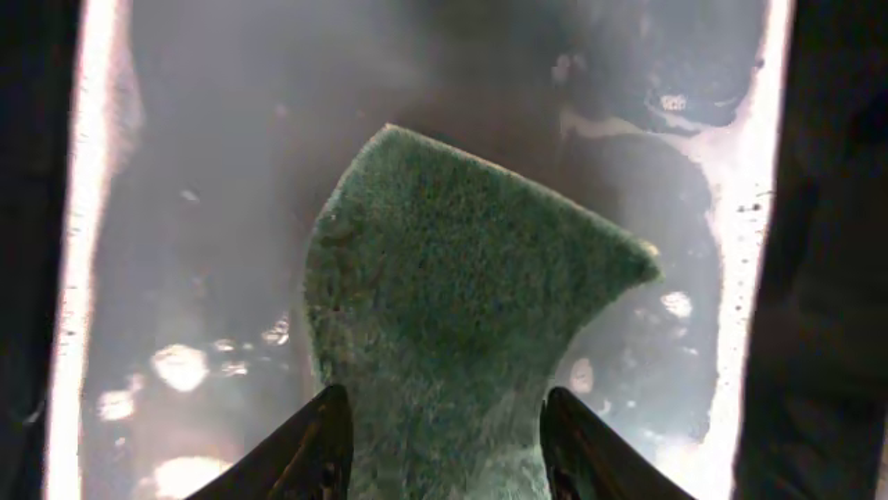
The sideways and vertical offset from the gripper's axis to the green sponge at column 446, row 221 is 0 millimetres to the right and 31 millimetres up.
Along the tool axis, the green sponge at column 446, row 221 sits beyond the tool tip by 30 millimetres.
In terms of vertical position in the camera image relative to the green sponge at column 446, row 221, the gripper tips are further down.
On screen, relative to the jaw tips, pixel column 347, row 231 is higher.
